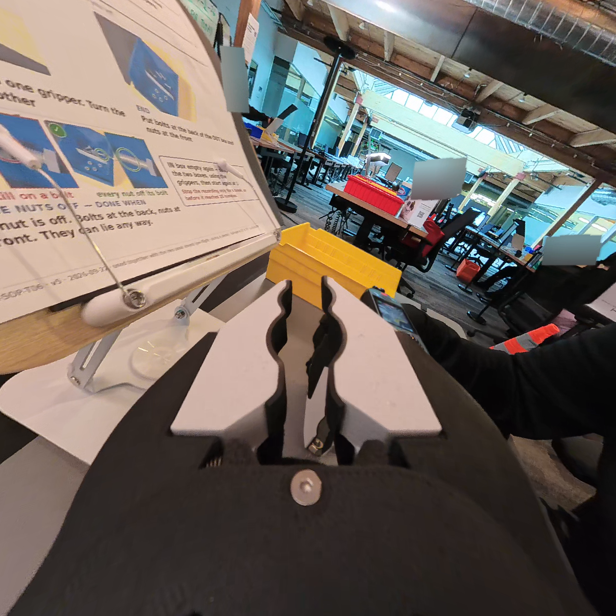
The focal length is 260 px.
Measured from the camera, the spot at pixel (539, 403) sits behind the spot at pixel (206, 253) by 170 mm.
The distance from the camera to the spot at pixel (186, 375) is 77 mm.
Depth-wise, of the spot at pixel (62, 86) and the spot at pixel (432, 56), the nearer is the spot at pixel (62, 86).
